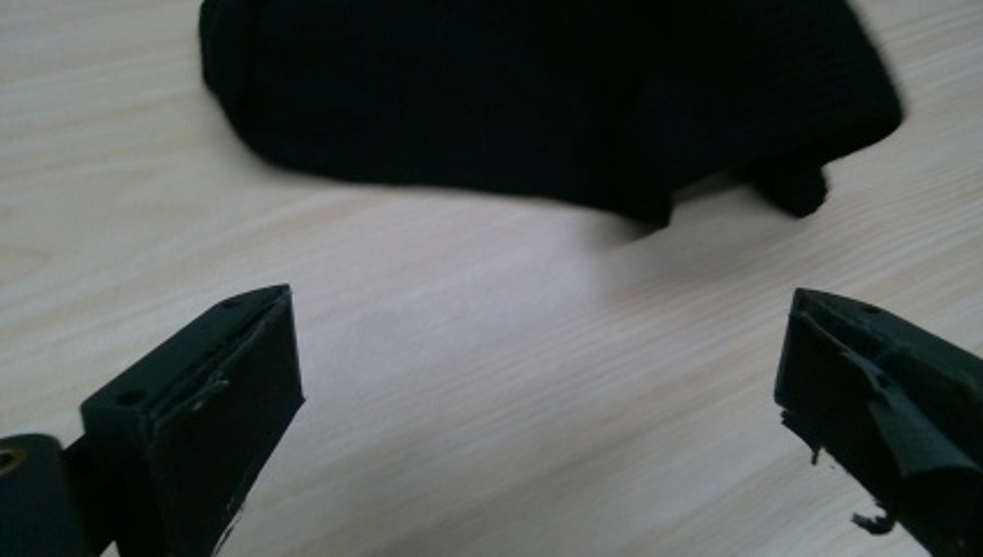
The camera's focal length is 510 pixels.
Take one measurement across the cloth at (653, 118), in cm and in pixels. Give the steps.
Real size ≈ 20.1 cm
Endpoints: (226, 118), (903, 118)
Size in pixels = 903 − 226 = 677 px
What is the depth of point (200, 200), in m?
0.155
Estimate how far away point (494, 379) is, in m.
0.134
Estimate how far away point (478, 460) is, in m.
0.124
